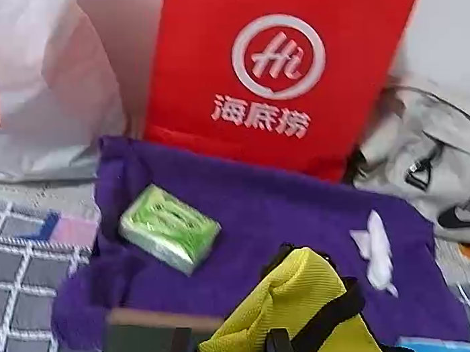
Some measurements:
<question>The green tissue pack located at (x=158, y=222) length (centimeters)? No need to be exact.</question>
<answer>8cm</answer>
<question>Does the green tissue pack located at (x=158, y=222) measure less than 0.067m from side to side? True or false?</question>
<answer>True</answer>
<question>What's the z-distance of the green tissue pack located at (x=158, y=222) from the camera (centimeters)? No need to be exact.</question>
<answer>34cm</answer>
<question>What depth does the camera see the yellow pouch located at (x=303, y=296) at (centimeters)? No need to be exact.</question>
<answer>13cm</answer>
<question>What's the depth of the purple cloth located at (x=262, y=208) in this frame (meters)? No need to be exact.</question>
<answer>0.43m</answer>
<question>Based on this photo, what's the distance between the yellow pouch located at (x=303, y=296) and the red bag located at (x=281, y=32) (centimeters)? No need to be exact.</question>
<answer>29cm</answer>
